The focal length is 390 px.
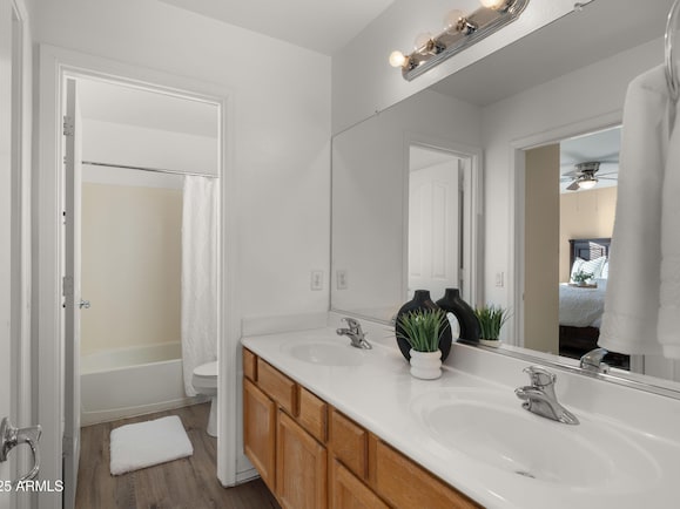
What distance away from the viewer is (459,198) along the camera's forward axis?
151cm

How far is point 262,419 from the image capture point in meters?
1.78

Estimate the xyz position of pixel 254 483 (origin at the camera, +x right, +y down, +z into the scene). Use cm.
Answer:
(-45, 120, 206)

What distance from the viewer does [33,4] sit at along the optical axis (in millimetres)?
1610

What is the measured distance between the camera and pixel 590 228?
109 centimetres

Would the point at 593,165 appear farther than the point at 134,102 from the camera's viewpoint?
No

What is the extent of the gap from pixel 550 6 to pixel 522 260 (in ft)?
2.63

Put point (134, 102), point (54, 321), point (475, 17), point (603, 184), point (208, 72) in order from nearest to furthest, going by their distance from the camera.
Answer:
point (603, 184) < point (475, 17) < point (54, 321) < point (208, 72) < point (134, 102)

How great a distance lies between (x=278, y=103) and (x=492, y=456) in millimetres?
1931

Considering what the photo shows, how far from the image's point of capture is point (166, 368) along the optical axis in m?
3.06

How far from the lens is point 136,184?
139 inches

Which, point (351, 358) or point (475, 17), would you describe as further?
point (351, 358)

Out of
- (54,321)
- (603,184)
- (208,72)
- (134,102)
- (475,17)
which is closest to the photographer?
(603,184)

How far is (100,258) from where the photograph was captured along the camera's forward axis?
11.2ft

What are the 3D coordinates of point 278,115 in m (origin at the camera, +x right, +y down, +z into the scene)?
(-0.33, -0.77, 2.16)

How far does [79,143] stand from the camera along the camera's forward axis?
1.93 metres

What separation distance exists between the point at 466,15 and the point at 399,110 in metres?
0.49

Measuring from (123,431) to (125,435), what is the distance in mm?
84

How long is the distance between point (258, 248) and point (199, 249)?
1551mm

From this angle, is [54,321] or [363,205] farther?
[363,205]

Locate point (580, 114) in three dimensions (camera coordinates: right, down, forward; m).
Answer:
(0.70, -0.41, 1.11)

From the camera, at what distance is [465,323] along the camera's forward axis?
1457 millimetres

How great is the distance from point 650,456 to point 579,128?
2.82 feet
